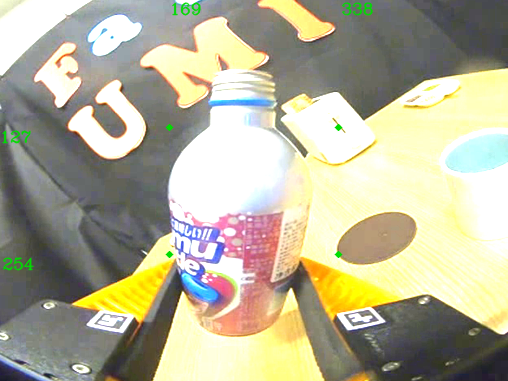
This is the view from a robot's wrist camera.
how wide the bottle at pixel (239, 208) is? approximately 6 cm
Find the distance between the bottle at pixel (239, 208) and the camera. approximately 9 cm
